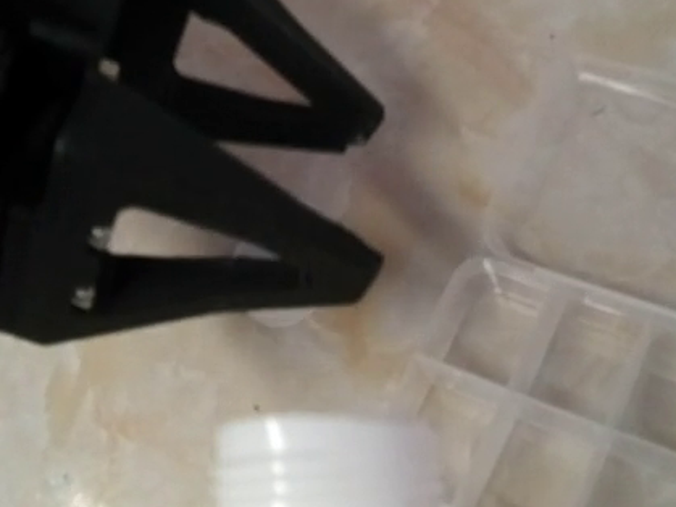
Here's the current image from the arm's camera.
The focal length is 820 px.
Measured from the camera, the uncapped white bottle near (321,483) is 8 centimeters away.
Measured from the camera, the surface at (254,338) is 25 centimeters away.
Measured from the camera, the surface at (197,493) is 23 centimeters away.
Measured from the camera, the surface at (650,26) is 26 centimeters away.
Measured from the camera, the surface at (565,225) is 23 centimeters away.
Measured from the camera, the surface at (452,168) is 26 centimeters away.
